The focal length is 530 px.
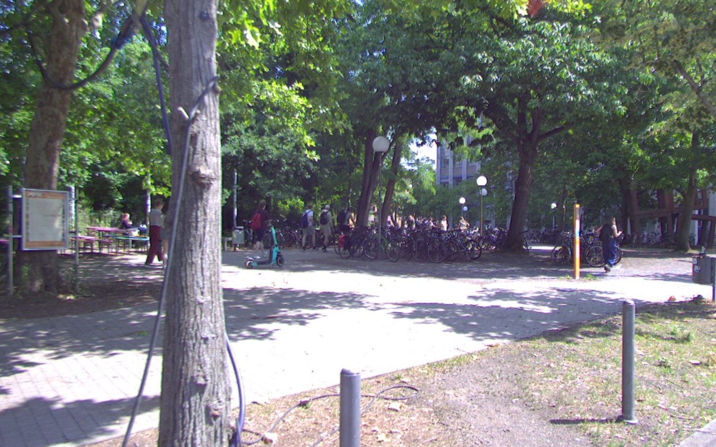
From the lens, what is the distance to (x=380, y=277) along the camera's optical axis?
11.9 m

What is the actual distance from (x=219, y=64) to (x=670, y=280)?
13.3 meters

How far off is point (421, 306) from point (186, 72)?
6.21 m

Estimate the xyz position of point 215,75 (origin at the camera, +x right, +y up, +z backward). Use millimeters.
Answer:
(-687, 691, -2569)

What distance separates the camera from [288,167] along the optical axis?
24.1 m

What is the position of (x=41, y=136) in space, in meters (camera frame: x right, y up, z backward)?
(-8.30, 2.21, -14.13)

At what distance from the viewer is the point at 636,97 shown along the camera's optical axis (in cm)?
1408

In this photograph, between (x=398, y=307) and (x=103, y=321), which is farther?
(x=398, y=307)

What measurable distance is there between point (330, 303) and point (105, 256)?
10.5 metres

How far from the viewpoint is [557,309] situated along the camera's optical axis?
26.8 feet

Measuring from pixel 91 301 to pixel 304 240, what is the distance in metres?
15.4

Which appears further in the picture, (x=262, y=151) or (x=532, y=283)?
(x=262, y=151)

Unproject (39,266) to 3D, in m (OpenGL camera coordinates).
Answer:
(-7.78, -1.02, -13.14)

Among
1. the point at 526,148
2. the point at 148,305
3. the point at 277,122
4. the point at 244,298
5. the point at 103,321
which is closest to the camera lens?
the point at 103,321

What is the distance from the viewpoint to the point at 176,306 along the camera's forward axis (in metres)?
7.70

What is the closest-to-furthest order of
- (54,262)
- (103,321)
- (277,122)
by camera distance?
(103,321) → (277,122) → (54,262)

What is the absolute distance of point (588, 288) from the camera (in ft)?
34.7

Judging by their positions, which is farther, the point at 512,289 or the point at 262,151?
the point at 262,151

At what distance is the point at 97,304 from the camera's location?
25.7 ft

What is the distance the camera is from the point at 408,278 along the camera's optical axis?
11666mm

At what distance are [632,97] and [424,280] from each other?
7.94 meters

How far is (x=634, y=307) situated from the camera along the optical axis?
840 centimetres

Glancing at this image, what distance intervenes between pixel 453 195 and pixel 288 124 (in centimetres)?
6172
